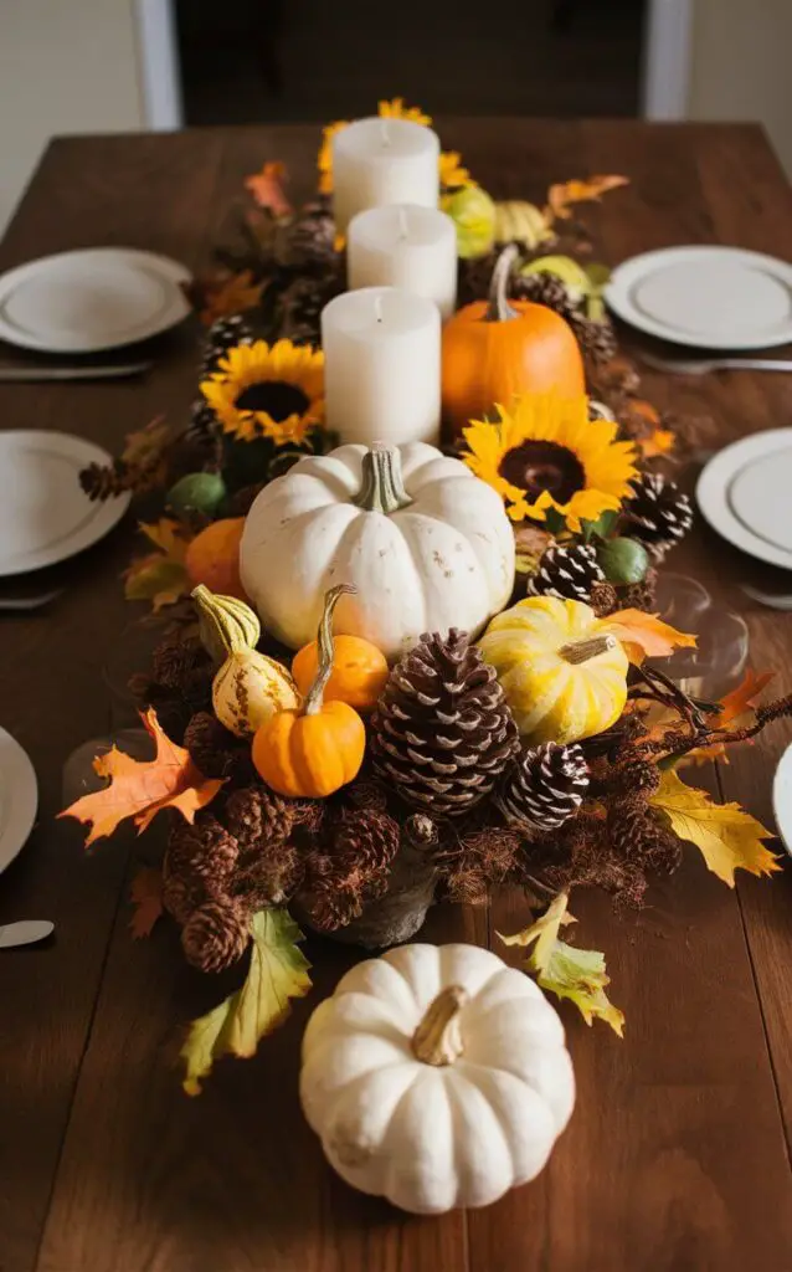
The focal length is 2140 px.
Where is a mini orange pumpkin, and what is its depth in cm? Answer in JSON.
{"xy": [312, 732], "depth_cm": 128.3}
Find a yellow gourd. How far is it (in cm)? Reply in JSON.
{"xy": [242, 667], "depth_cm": 134.0}
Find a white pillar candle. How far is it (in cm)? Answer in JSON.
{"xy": [381, 367], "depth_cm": 160.0}
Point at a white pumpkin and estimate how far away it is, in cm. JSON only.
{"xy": [376, 547], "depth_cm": 139.6}
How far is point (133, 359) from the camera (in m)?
2.114
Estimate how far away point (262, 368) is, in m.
1.707
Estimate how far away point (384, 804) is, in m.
1.314
